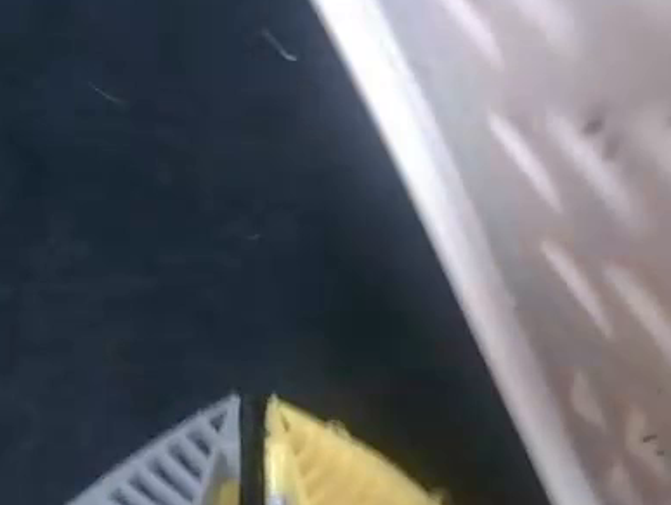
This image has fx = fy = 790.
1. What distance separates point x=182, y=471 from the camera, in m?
It's roughly 0.108 meters from the lens.
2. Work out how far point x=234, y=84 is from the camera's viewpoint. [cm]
Close to 13.2 centimeters.
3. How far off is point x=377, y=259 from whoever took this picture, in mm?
Somewhere near 141 millimeters.
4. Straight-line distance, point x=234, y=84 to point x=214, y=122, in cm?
Looks like 0.7 centimeters.
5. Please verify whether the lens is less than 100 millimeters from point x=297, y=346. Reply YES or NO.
NO
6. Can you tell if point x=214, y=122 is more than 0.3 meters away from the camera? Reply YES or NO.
NO
